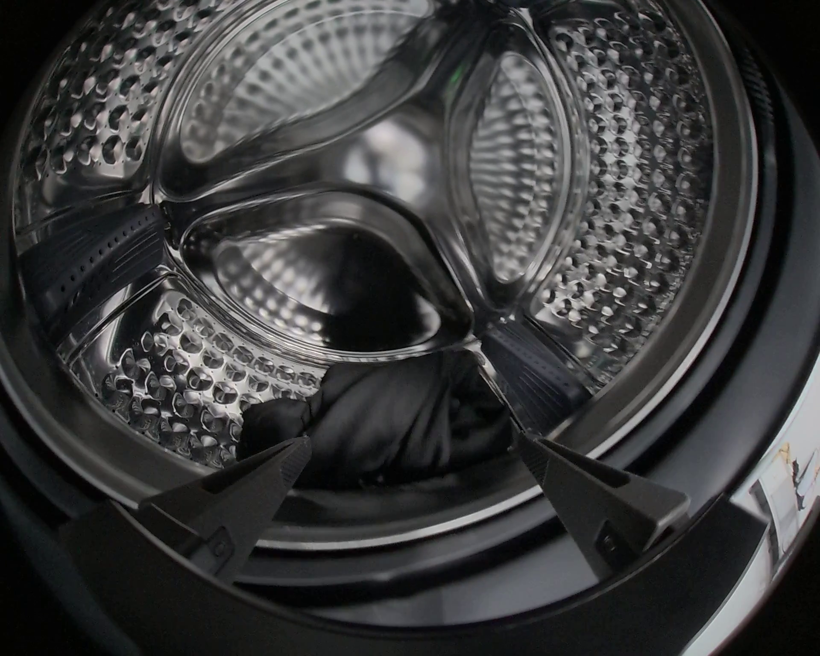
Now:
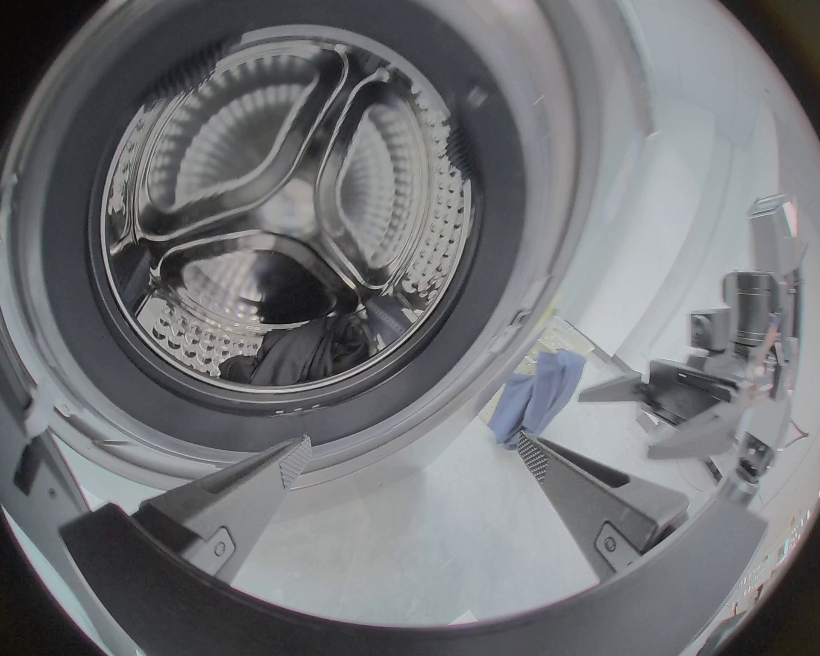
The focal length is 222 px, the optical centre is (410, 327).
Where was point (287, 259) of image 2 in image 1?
[380, 245]
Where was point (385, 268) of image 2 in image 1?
[517, 282]
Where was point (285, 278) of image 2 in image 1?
[370, 278]
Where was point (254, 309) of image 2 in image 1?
[317, 324]
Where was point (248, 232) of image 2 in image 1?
[325, 190]
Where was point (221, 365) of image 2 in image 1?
[247, 412]
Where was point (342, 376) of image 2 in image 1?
[509, 497]
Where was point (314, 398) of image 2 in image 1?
[449, 555]
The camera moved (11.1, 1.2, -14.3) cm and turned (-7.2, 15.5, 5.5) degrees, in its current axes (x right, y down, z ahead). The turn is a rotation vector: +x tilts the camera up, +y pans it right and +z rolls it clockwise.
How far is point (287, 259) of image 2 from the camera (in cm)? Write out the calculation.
Same point in image 1: (380, 245)
Lens distortion: too large to triangulate
Depth by eye ≈ 33.9 cm
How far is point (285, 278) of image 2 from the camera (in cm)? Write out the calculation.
Same point in image 1: (370, 278)
Lens distortion: too large to triangulate
Depth by eye ≈ 35.8 cm
